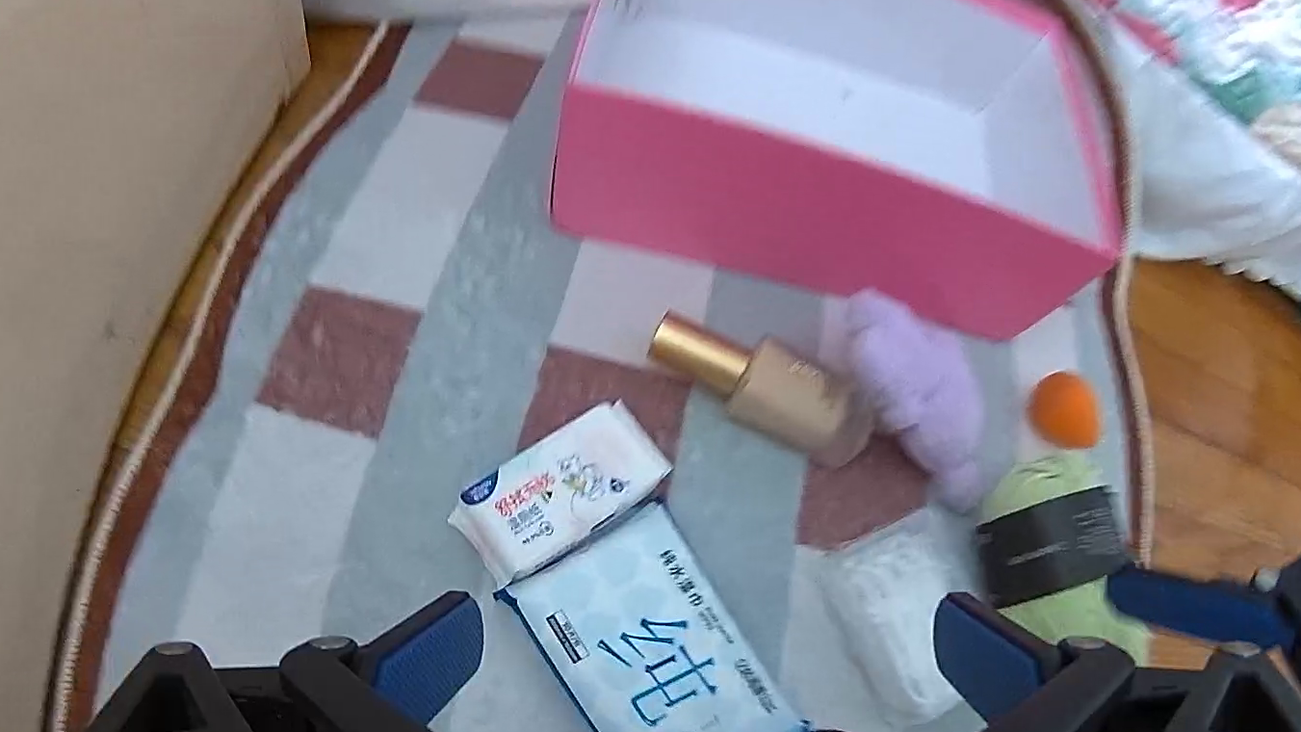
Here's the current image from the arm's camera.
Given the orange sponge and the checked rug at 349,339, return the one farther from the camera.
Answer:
I'd go with the orange sponge.
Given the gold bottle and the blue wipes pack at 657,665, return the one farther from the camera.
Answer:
I'd go with the gold bottle.
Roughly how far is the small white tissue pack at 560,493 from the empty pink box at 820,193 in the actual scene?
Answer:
The distance is about 0.172 m.
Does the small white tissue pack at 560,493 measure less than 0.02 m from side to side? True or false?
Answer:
False
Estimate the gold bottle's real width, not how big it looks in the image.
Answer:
My estimate is 0.041 m.
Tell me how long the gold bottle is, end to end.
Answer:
My estimate is 0.110 m.
